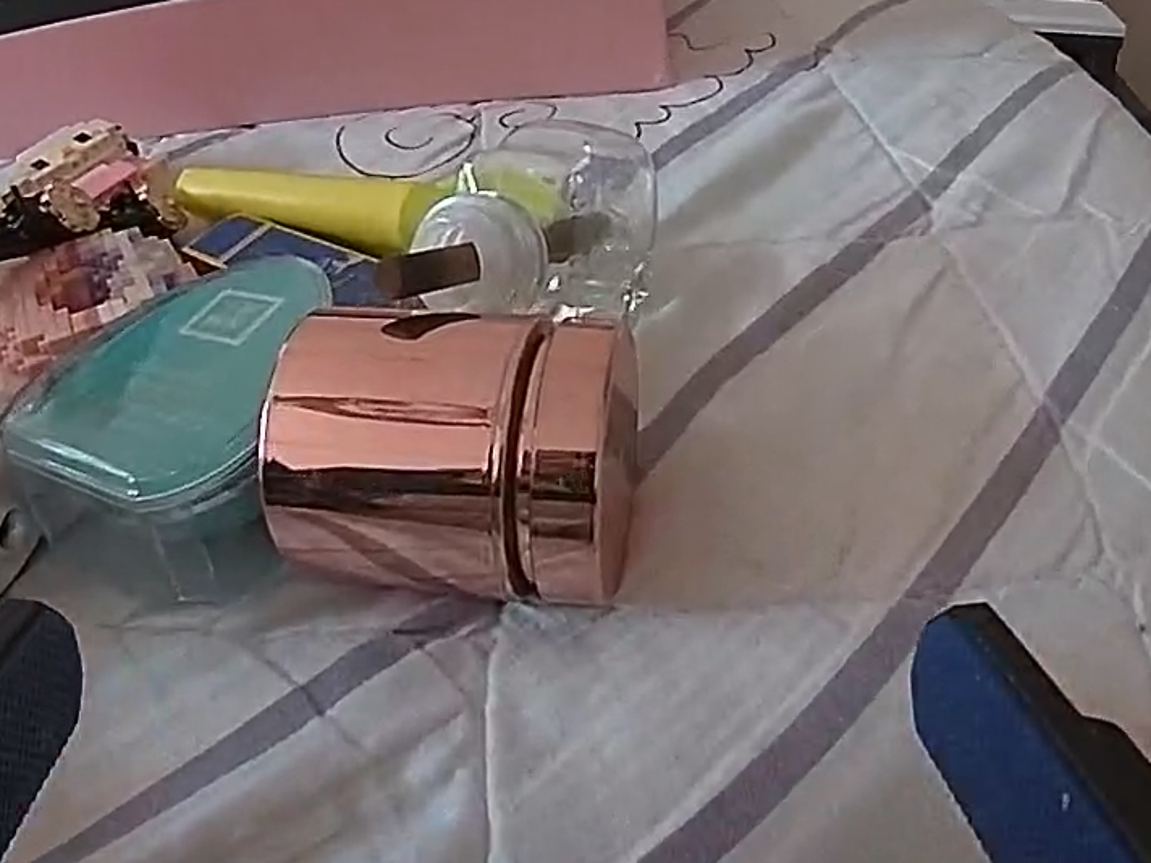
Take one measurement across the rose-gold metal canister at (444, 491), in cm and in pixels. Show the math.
Physical size ≈ 4.2 cm
Endpoints: (440, 587), (454, 316)
Apparent size = √((454 − 440)² + (587 − 316)²) = 271 px
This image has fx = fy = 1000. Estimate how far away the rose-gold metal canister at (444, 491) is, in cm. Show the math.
Depth = focal length × physical size / apparent size = 1000 × 4.2 / 271 = 15.5 cm
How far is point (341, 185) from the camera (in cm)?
23.4
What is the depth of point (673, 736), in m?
0.134
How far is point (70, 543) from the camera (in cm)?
17.6
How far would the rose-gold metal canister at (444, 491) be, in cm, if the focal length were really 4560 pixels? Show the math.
Depth = focal length × physical size / apparent size = 4560 × 4.2 / 271 = 70.7 cm
